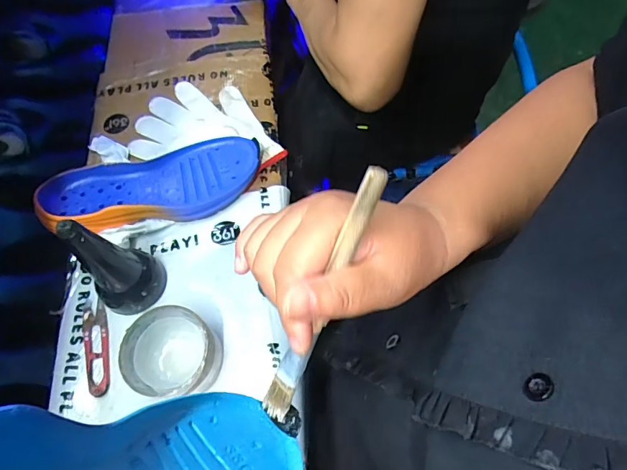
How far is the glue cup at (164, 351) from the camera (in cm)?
41.0
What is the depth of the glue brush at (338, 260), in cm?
22.8
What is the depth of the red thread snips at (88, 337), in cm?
44.0
